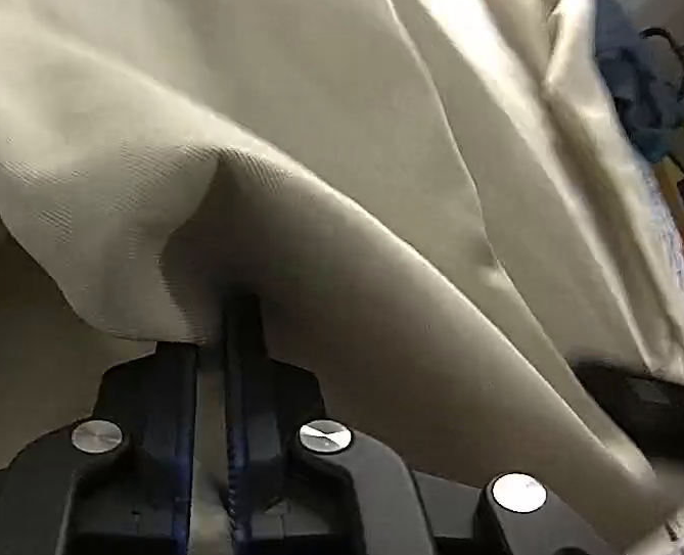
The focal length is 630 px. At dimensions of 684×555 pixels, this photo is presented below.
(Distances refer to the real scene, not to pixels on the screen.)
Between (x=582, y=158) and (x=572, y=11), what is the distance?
0.143 meters

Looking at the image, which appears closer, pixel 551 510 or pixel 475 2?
pixel 551 510

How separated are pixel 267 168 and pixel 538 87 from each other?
47.6 cm

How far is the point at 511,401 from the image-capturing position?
12.5 cm

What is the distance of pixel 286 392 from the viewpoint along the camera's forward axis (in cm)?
9.5

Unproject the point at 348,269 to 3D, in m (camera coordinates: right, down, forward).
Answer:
(0.001, -0.001, 0.111)

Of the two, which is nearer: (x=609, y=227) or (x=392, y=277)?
(x=392, y=277)

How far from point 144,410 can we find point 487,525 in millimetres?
51

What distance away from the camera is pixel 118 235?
0.330ft

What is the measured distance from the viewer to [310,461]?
81 mm

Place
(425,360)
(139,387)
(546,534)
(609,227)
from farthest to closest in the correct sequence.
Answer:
(609,227) > (425,360) > (139,387) > (546,534)

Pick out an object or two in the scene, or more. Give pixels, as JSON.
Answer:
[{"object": "large cream garment", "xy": [202, 40]}]

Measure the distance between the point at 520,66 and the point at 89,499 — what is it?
54.2 centimetres

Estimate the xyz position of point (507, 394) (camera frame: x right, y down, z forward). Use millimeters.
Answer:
(34, 24, 125)

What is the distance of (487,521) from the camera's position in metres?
0.075

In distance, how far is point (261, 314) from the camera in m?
0.112

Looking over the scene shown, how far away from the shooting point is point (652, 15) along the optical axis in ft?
7.823

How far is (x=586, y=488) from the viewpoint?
0.137 metres
